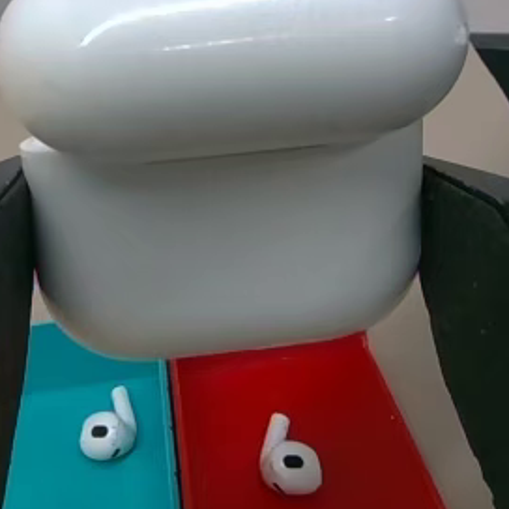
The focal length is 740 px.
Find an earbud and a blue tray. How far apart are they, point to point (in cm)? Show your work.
Earbud: at (107, 431), depth: about 24.2 cm
Blue tray: at (79, 487), depth: about 23.0 cm
Difference in the image plane: about 1.6 cm
Depth difference = 24.2 - 23.0 = 1.2 cm
Distance = sqrt(difference in the image plane^2 + depth difference^2) = sqrt(1.6^2 + 1.2^2) = 2.0 cm
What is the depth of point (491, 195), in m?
0.081
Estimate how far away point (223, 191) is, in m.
0.087
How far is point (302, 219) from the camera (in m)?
0.089
